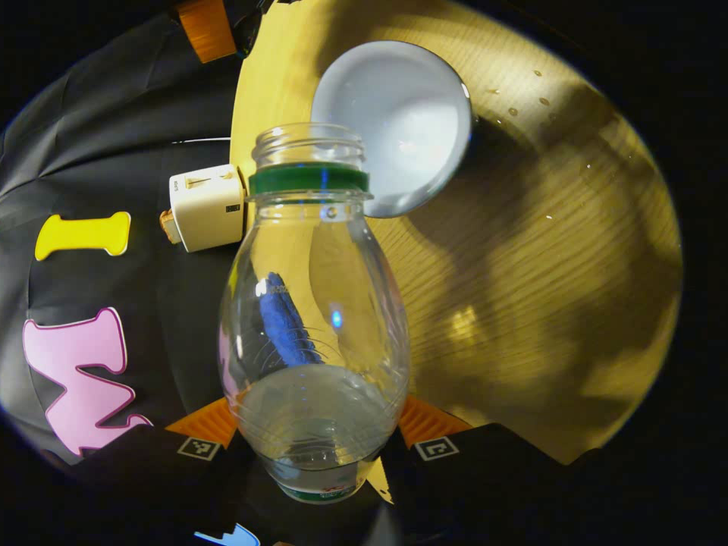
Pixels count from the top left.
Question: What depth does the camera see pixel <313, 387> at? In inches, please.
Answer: It's about 2.3in away.

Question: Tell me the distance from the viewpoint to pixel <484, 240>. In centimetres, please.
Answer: Around 10.8cm.

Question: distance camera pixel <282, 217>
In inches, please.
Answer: The depth is 2.5in.

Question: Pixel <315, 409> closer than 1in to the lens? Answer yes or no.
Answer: no

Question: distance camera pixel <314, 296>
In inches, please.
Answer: I'd estimate 2.3in.

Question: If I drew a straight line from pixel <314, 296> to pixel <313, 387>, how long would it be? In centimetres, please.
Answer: approx 2.9cm

